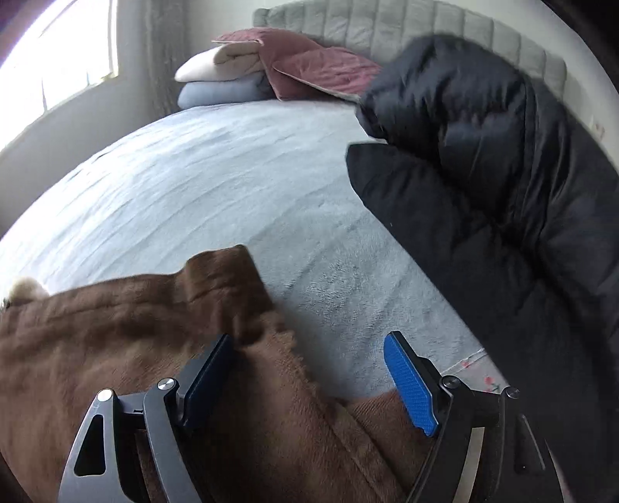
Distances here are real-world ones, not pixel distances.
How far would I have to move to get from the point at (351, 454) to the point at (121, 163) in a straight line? 71.0 centimetres
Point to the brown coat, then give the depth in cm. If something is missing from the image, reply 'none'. (135, 329), 10.9 centimetres
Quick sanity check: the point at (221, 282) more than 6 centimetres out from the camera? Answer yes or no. yes
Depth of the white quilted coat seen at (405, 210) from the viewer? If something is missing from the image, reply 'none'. none
